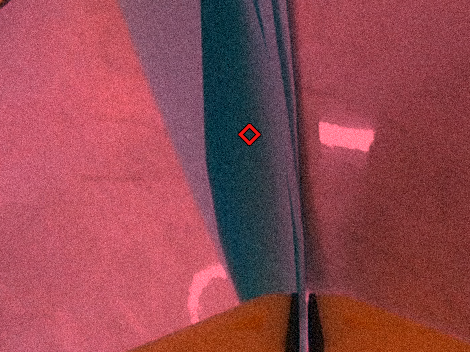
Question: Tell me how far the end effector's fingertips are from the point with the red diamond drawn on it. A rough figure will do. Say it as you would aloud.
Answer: Three centimetres.

